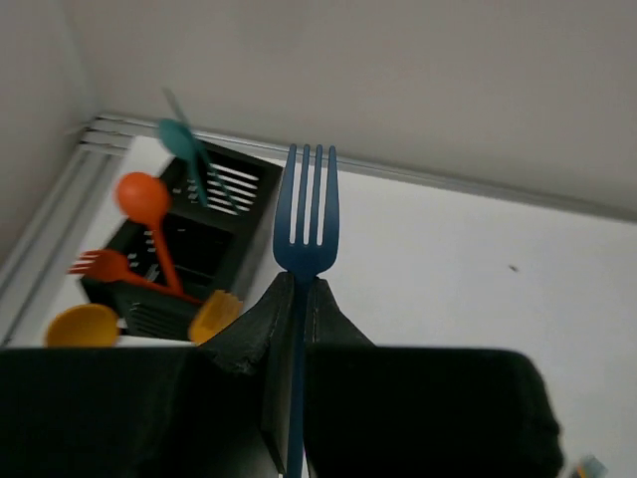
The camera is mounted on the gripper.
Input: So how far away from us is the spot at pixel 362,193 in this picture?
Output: 60.0cm
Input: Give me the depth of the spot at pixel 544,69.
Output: 52.9cm
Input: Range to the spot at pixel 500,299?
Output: 52.9cm
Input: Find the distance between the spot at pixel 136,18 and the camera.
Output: 50.2cm
